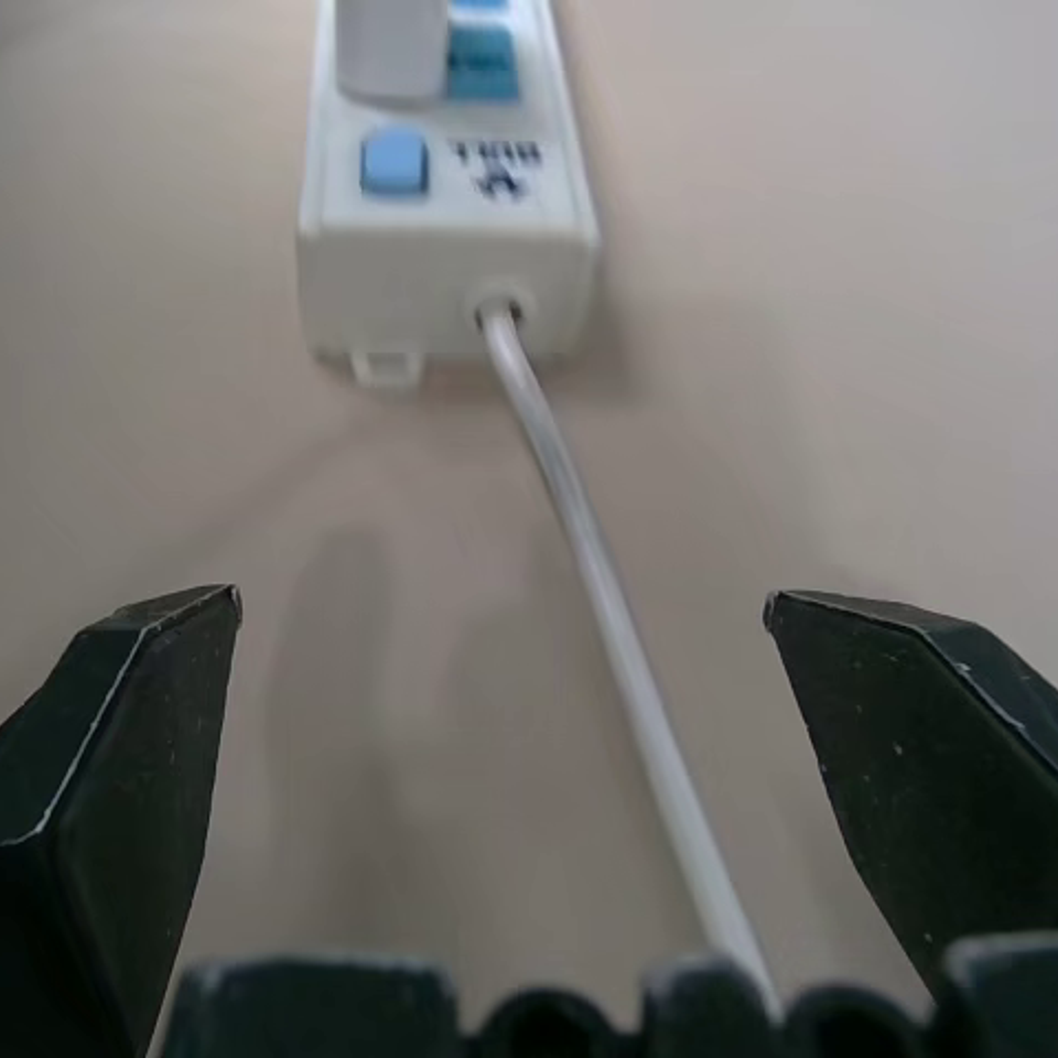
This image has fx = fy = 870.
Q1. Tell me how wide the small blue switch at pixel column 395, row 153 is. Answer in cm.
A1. about 1.2 centimeters

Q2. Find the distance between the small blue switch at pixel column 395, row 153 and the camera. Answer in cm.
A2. about 16.4 centimeters

